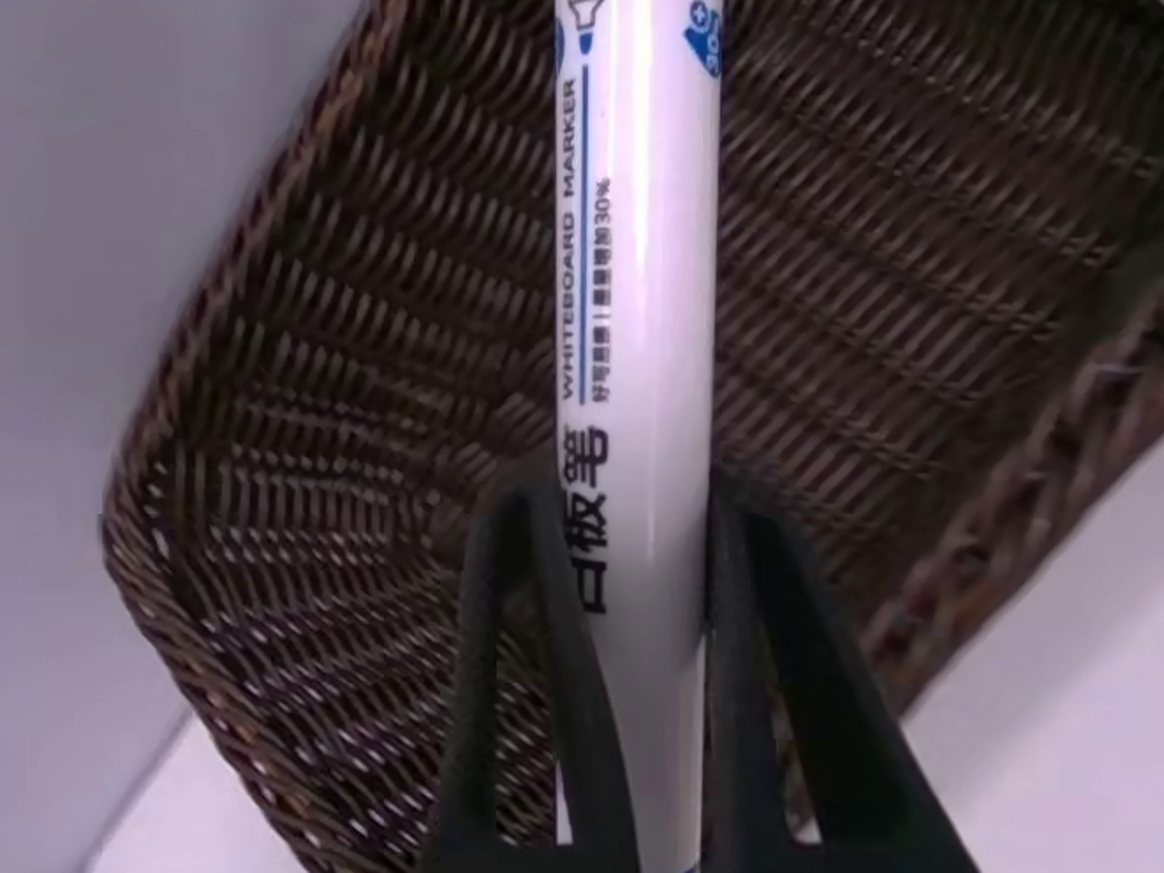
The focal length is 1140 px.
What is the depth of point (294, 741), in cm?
29.0
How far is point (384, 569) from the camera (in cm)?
35.4
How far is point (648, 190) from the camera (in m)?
0.116
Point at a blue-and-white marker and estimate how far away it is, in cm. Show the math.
Position in the image: (634, 560)
Opposite edges: (562, 466), (708, 466)
Apparent size = 708 - 562 = 146 px
Physical size ~ 1.6 cm
Distance from the camera = focal length * physical size / apparent size = 1140 * 1.6 / 146 = 12.5 cm
